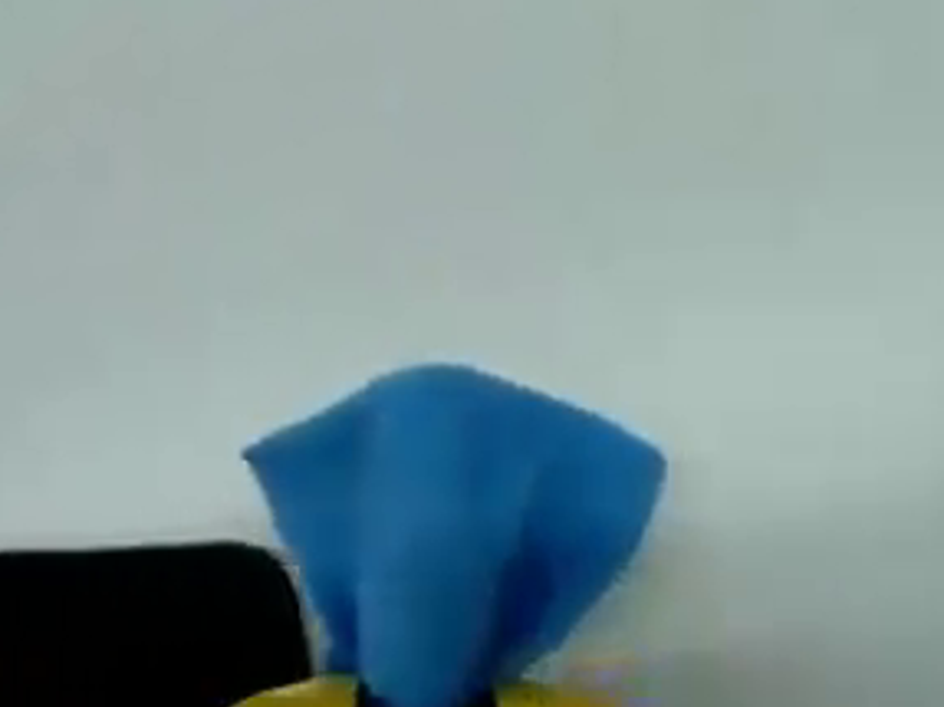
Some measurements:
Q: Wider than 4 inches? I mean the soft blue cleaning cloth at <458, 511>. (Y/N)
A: N
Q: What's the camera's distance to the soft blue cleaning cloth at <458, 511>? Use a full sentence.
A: The soft blue cleaning cloth at <458, 511> appears at a camera distance of 4.0 inches.
